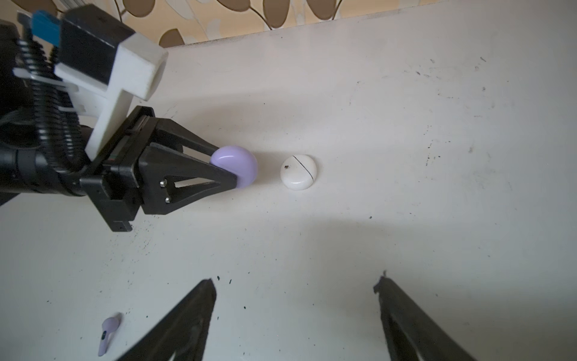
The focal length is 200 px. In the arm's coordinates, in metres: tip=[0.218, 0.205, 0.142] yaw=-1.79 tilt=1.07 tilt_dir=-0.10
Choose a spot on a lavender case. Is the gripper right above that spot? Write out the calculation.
Lavender case: at (237, 167)
Going straight down, the gripper lands at: (320, 306)
Error right in the image ≈ -0.066 m
Error up in the image ≈ 0.108 m
Image right, in the arm's axes = (cos(yaw), sin(yaw)) = (cos(-1.79), sin(-1.79)) = (-0.217, -0.976)
Image up, in the arm's axes = (-sin(yaw), cos(yaw)) = (0.976, -0.217)
Move = error right * image right + error up * image up = -0.066 * (-0.217, -0.976) + 0.108 * (0.976, -0.217) = (0.120, 0.041) m
New position = tip + move = (0.218, 0.205) + (0.120, 0.041) = (0.338, 0.246) m
Distance to move = sqrt(0.120^2 + 0.041^2) = 0.127 m
Lined up (within 0.02 m)? 0.127 >= 0.02, so no
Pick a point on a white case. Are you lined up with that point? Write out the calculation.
White case: at (298, 171)
Going straight down, the gripper lands at: (320, 306)
Error right in the image ≈ -0.016 m
Error up in the image ≈ 0.139 m
Image right, in the arm's axes = (cos(yaw), sin(yaw)) = (cos(-1.79), sin(-1.79)) = (-0.217, -0.976)
Image up, in the arm's axes = (-sin(yaw), cos(yaw)) = (0.976, -0.217)
Move = error right * image right + error up * image up = -0.016 * (-0.217, -0.976) + 0.139 * (0.976, -0.217) = (0.139, -0.015) m
New position = tip + move = (0.218, 0.205) + (0.139, -0.015) = (0.357, 0.190) m
Distance to move = sqrt(0.139^2 + (-0.015)^2) = 0.140 m
Lined up (within 0.02 m)? 0.140 >= 0.02, so no
